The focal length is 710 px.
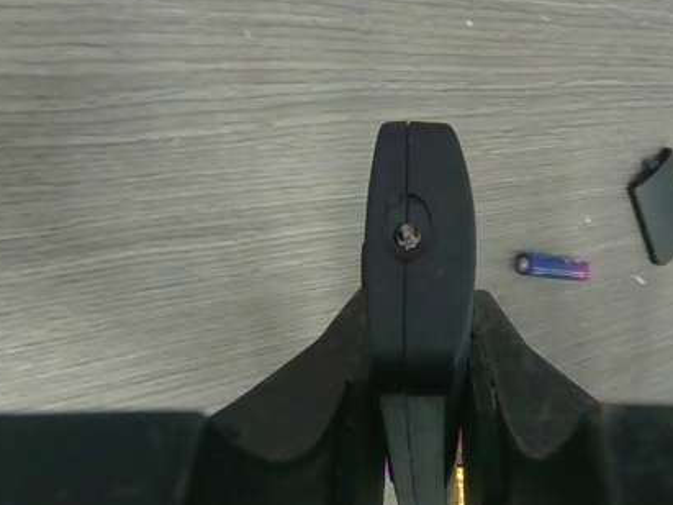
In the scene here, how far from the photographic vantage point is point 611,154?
1.117ft

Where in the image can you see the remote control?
(416, 238)

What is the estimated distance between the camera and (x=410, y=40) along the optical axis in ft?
0.874

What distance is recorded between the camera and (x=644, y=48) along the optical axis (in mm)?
339

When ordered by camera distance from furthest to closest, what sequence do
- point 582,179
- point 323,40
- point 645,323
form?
point 645,323 > point 582,179 > point 323,40

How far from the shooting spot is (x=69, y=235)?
0.220 metres

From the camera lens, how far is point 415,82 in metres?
0.272

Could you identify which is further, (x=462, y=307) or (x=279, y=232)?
(x=279, y=232)

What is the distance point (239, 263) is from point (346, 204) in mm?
46

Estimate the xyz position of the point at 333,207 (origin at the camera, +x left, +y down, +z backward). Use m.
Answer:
(0.000, -0.017, -0.264)

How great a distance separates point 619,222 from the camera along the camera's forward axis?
1.164 feet

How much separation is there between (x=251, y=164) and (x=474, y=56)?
0.106 metres

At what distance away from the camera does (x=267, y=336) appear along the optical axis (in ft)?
0.858

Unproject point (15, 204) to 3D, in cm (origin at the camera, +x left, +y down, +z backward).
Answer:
(8.9, -1.4, -21.1)

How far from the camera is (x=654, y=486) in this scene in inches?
1.20

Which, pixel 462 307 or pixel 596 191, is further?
pixel 596 191

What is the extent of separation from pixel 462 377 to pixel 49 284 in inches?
6.37

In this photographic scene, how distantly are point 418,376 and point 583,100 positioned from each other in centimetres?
27.1
